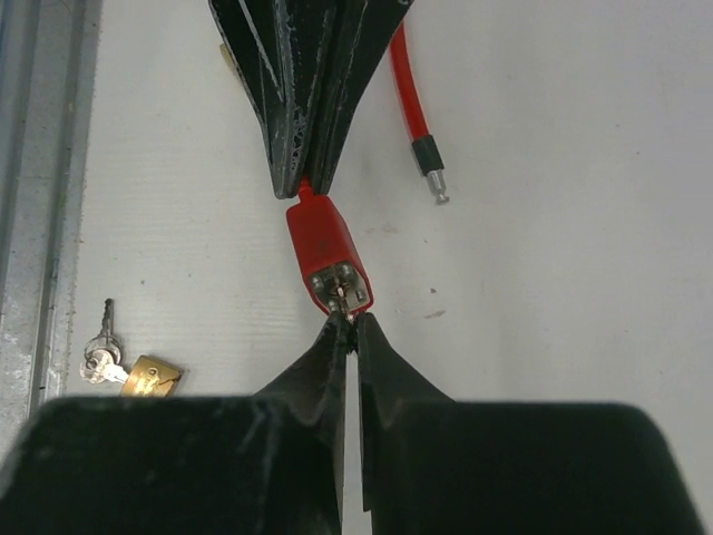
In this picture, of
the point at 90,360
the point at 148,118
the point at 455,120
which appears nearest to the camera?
the point at 90,360

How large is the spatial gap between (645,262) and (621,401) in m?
0.108

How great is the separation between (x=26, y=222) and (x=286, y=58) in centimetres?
24.6

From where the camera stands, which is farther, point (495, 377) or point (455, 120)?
point (455, 120)

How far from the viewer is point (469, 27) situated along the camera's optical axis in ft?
1.137

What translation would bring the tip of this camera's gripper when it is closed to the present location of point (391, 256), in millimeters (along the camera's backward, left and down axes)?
(-152, -25, -27)

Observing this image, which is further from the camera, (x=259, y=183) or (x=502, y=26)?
(x=502, y=26)

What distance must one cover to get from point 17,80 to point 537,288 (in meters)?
0.387

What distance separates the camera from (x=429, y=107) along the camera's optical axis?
32.7 cm

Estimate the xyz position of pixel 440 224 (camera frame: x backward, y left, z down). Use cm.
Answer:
(-31.1, -5.9, -3.3)

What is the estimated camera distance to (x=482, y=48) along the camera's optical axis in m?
0.344

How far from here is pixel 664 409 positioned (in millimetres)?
308

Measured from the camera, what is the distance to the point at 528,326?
306mm

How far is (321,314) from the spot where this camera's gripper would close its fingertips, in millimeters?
140

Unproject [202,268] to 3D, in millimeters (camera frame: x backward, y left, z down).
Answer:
(-282, 101, -2)

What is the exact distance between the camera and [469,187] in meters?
0.320

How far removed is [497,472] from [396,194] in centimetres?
28.8

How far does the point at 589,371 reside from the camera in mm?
306

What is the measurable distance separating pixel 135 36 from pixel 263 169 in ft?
0.441

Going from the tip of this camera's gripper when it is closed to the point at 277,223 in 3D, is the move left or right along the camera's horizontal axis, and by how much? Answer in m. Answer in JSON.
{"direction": "left", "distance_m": 0.053}

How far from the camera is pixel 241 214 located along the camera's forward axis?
29.2 cm

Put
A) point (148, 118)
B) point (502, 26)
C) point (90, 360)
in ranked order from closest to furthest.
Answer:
1. point (90, 360)
2. point (148, 118)
3. point (502, 26)

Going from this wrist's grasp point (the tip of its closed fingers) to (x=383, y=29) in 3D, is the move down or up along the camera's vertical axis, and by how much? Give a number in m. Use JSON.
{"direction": "up", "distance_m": 0.089}

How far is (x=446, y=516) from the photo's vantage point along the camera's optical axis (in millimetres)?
30

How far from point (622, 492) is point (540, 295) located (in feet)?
0.993

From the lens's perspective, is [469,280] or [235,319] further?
[469,280]

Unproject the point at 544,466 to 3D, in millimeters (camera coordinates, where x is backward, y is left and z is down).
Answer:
(-31, -14, 14)
